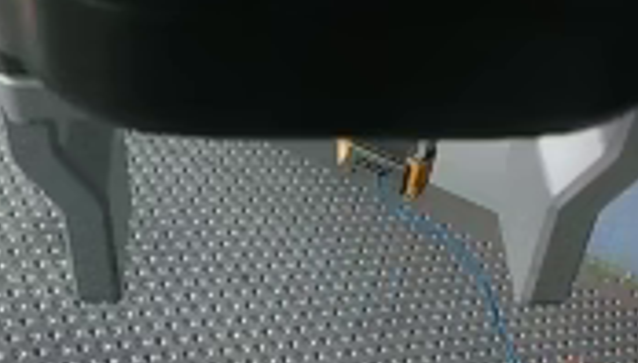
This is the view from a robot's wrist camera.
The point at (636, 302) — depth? 1.011 m
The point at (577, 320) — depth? 0.944 m
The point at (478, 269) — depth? 0.960 m
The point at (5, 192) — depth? 0.803 m
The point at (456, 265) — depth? 0.952 m
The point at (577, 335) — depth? 0.925 m
